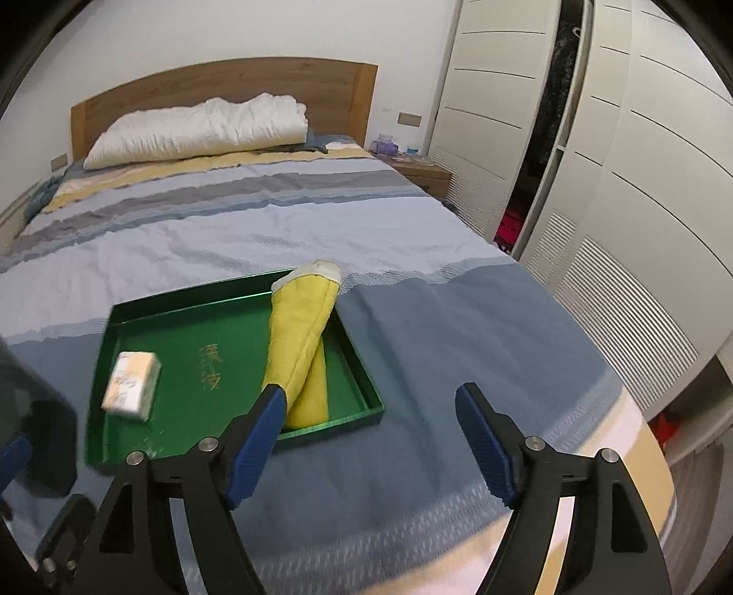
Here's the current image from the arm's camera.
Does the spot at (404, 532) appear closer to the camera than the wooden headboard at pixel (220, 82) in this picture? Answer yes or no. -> yes
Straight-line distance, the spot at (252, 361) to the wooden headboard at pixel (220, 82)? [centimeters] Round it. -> 148 centimeters
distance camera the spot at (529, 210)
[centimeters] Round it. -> 129 centimeters
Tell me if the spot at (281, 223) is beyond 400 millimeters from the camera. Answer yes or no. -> yes
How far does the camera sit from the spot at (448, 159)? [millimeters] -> 1611 millimeters
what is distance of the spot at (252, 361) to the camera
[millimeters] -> 307 millimeters
